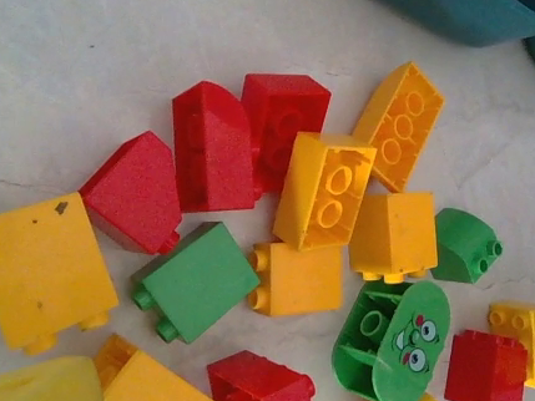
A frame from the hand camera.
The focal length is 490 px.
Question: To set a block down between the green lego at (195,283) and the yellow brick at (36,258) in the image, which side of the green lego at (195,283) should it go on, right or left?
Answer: left

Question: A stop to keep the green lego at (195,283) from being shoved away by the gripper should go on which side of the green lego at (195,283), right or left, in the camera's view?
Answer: left

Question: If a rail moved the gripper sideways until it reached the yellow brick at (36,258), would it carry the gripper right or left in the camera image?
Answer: left

